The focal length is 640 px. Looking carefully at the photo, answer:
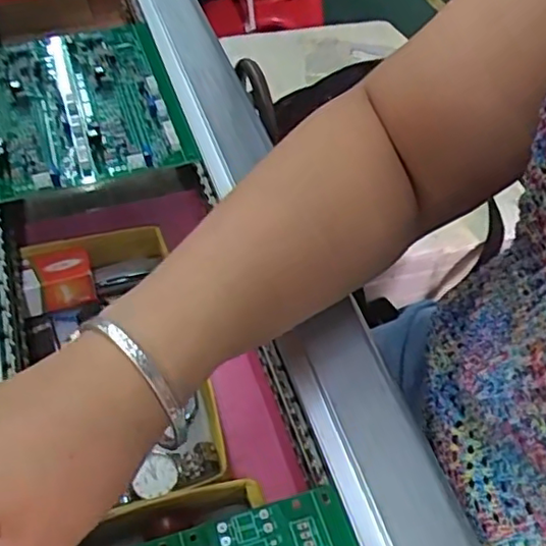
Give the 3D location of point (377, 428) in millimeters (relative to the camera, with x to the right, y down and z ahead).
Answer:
(48, 72, 301)

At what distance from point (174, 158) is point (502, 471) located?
275 millimetres

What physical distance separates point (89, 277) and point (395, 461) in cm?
24.0

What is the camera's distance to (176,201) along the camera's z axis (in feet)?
1.680

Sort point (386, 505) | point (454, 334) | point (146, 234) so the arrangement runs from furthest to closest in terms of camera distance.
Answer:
point (146, 234)
point (454, 334)
point (386, 505)

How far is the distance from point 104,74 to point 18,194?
5.05 inches

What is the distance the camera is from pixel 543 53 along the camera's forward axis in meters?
0.291

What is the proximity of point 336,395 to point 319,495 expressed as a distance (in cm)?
4.8

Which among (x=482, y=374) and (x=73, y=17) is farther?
(x=73, y=17)

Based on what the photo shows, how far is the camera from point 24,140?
17.21 inches

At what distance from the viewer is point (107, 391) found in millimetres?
206

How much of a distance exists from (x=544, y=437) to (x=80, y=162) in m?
0.318

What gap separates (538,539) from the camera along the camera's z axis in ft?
0.881

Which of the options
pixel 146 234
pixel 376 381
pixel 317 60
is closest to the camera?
pixel 376 381

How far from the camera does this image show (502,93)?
298mm

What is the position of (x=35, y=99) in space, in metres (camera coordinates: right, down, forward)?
(-0.176, -0.129, 0.469)

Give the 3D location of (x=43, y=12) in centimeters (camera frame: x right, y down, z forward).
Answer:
(-24.7, -28.0, 67.9)

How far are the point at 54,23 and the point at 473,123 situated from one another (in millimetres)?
557

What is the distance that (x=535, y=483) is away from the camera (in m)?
0.282

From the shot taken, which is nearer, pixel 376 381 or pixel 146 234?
pixel 376 381

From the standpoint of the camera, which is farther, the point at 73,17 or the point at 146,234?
the point at 73,17

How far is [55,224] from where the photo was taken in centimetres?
50.2

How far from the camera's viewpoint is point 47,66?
1.599ft
